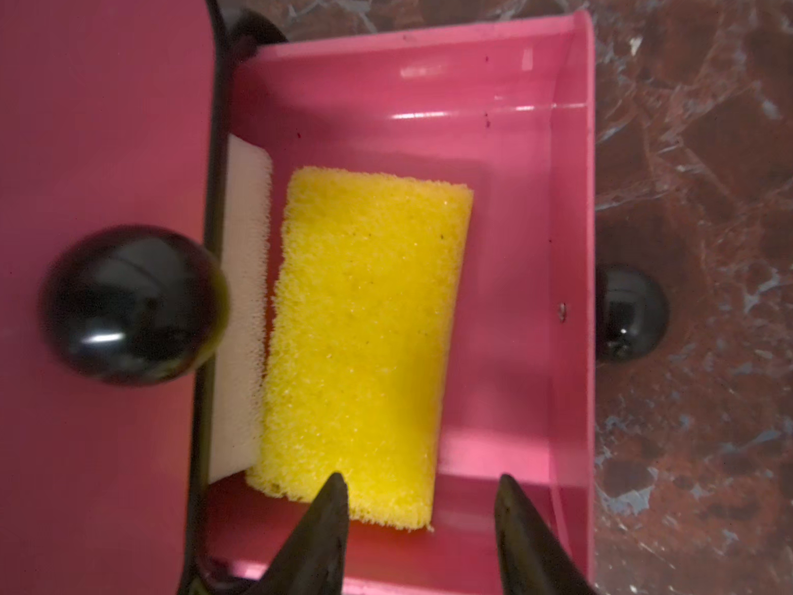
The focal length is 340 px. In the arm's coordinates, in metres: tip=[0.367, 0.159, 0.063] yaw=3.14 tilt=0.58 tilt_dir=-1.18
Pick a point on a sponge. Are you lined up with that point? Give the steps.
Sponge: at (368, 344)
Going straight down, the gripper lands at: (440, 447)
Offset right in the picture ≈ -0.024 m
Offset up in the picture ≈ 0.035 m
Picture right, in the arm's axes = (cos(yaw), sin(yaw)) = (cos(3.14), sin(3.14)) = (-1.000, 0.002)
Picture up, in the arm's axes = (-sin(yaw), cos(yaw)) = (-0.002, -1.000)
Move = offset right * picture right + offset up * picture up = -0.024 * (-1.000, 0.002) + 0.035 * (-0.002, -1.000) = (0.024, -0.035) m
Target = tip + move = (0.367, 0.159) + (0.024, -0.035) = (0.391, 0.124) m
Length of the move = sqrt(0.024^2 + (-0.035)^2) = 0.042 m
Lined up (within 0.02 m)? 0.042 >= 0.02, so no
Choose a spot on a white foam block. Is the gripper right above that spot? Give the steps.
White foam block: at (243, 301)
Going straight down, the gripper lands at: (440, 447)
Offset right in the picture ≈ -0.064 m
Offset up in the picture ≈ 0.049 m
Picture right, in the arm's axes = (cos(yaw), sin(yaw)) = (cos(3.14), sin(3.14)) = (-1.000, 0.002)
Picture up, in the arm's axes = (-sin(yaw), cos(yaw)) = (-0.002, -1.000)
Move = offset right * picture right + offset up * picture up = -0.064 * (-1.000, 0.002) + 0.049 * (-0.002, -1.000) = (0.064, -0.049) m
Target = tip + move = (0.367, 0.159) + (0.064, -0.049) = (0.431, 0.110) m
Length of the move = sqrt(0.064^2 + (-0.049)^2) = 0.081 m
Lined up (within 0.02 m)? 0.081 >= 0.02, so no
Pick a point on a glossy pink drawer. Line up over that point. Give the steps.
Glossy pink drawer: at (521, 196)
Going straight down, the gripper lands at: (440, 447)
Offset right in the picture ≈ 0.031 m
Offset up in the picture ≈ 0.089 m
Picture right, in the arm's axes = (cos(yaw), sin(yaw)) = (cos(3.14), sin(3.14)) = (-1.000, 0.002)
Picture up, in the arm's axes = (-sin(yaw), cos(yaw)) = (-0.002, -1.000)
Move = offset right * picture right + offset up * picture up = 0.031 * (-1.000, 0.002) + 0.089 * (-0.002, -1.000) = (-0.031, -0.089) m
Target = tip + move = (0.367, 0.159) + (-0.031, -0.089) = (0.336, 0.070) m
Length of the move = sqrt((-0.031)^2 + (-0.089)^2) = 0.094 m
Already lined up (within 0.02 m)? 0.094 >= 0.02, so no
